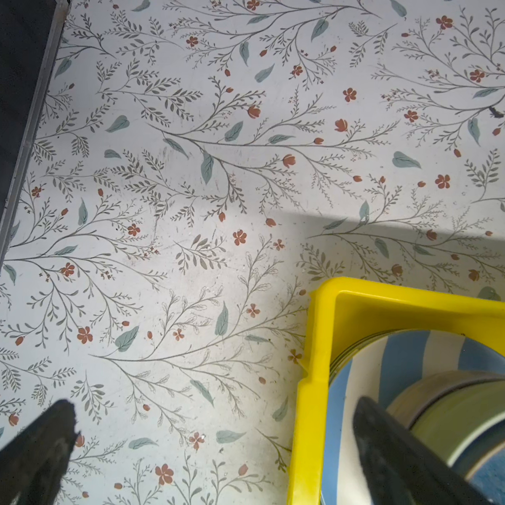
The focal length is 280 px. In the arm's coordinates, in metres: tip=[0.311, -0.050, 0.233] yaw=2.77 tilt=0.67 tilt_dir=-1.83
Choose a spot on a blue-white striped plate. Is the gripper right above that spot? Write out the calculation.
Blue-white striped plate: at (408, 354)
Spot straight below the gripper: (226, 345)
Offset right in the image ≈ 0.165 m
Offset up in the image ≈ -0.004 m
Image right, in the arm's axes = (cos(yaw), sin(yaw)) = (cos(2.77), sin(2.77)) = (-0.932, 0.363)
Image up, in the arm's axes = (-sin(yaw), cos(yaw)) = (-0.363, -0.932)
Move = offset right × image right + offset up × image up = 0.165 × (-0.932, 0.363) + (-0.004) × (-0.363, -0.932) = (-0.152, 0.064) m
Goal = tip + move = (0.311, -0.050) + (-0.152, 0.064) = (0.159, 0.014) m
Length of the move = √((-0.152)² + 0.064²) = 0.165 m
Lined up (within 0.02 m)? 0.165 ≥ 0.02, so no
